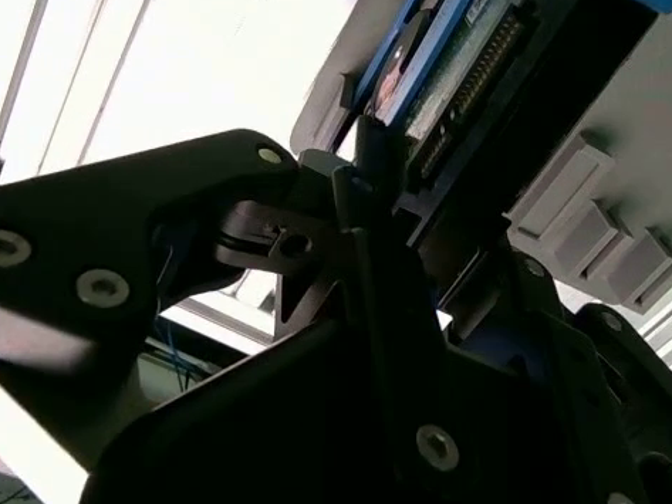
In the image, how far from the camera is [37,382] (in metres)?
0.071

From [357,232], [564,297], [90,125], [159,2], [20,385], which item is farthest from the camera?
[564,297]

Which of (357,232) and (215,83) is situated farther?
(215,83)

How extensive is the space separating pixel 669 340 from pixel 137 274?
34.4cm

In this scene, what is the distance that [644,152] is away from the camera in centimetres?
25.5

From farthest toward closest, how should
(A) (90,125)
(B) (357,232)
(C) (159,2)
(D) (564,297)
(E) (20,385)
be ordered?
(D) (564,297) → (A) (90,125) → (C) (159,2) → (B) (357,232) → (E) (20,385)

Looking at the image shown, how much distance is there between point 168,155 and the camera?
101 mm

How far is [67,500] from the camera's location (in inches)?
2.61

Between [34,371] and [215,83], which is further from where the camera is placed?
[215,83]

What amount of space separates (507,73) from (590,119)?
176 mm

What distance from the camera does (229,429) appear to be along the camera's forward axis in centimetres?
6.6

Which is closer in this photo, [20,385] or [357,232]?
[20,385]

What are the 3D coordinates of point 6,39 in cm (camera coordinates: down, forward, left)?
(-9.6, 25.3, 14.8)

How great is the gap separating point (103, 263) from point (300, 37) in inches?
7.62

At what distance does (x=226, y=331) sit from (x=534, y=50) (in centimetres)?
28.2

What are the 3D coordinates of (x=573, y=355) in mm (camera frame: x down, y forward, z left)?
(17, 91, -39)

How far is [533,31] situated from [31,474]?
0.317 ft

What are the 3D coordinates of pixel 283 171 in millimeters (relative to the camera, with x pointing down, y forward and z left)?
(-16, 110, 10)

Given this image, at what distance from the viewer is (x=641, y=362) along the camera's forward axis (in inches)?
4.20

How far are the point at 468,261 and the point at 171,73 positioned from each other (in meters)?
0.192

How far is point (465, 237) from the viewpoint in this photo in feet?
0.376

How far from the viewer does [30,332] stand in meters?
0.068

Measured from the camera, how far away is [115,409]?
0.072m
